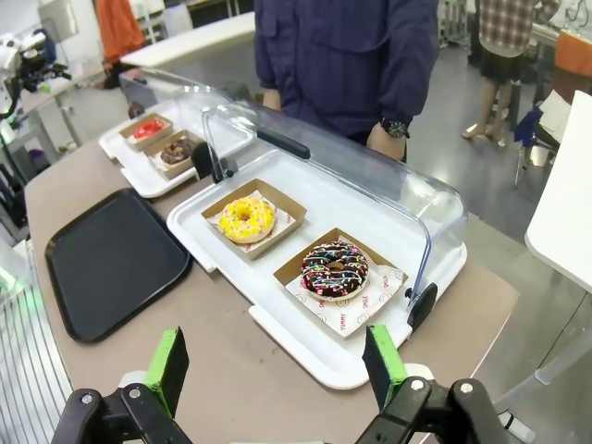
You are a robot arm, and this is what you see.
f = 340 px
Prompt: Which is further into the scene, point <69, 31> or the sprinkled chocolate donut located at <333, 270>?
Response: point <69, 31>

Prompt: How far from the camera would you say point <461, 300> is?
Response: about 44.1 cm

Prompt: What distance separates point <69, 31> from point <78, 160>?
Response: about 434.3 cm

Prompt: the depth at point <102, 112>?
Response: about 307.0 cm

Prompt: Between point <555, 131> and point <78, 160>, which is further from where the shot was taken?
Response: point <555, 131>

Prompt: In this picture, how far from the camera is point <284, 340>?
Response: about 40.5 cm

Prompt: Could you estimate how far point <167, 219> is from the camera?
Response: about 58.3 cm

